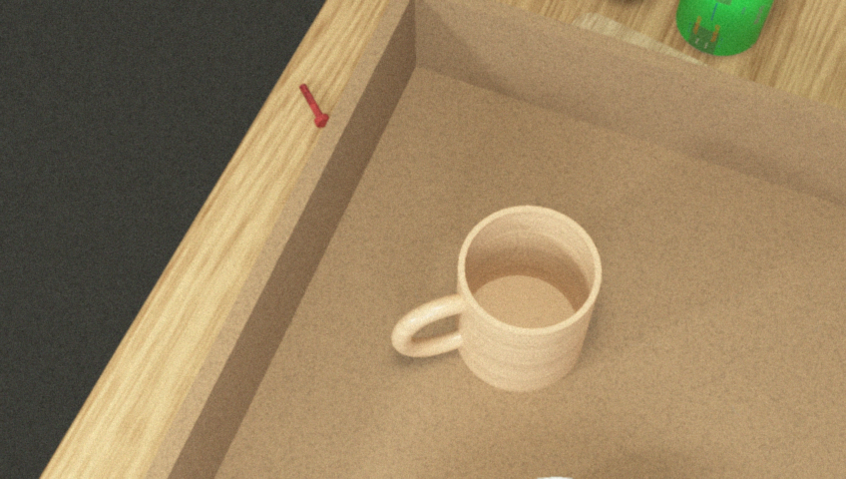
How far from the camera would you say the mug near (518, 289) is in centimetres? Use a full sentence.
The range from the camera to the mug near (518, 289) is 66.0cm.

Please tell me the depth of the bolt near (314, 107) as seen from the camera. [centimetres] Use a full sentence.
By my estimate, the bolt near (314, 107) is 71.6cm from the camera.

Work out how far point (384, 143) is from point (384, 240). [centimetres] Use a full sentence.
In the real scene, point (384, 143) and point (384, 240) are separated by 6.5cm, point to point.

From where the camera sits, does point (430, 414) lie nearer than point (672, 13)? Answer yes or no.
yes

Calculate the distance from the bolt near (314, 107) to the mug near (518, 289). [centimetres] Use a full sentence.
The direct distance between the bolt near (314, 107) and the mug near (518, 289) works out to 16.7cm.

From where this photo was taken, how far away is point (384, 143) in centimetres? Use a full sentence.
Point (384, 143) appears at a camera distance of 70.9cm.

How far into the scene is point (401, 72), counting from the camera in centimetres? Use a full sentence.
Relative to the camera, point (401, 72) sits at a depth of 70.4cm.

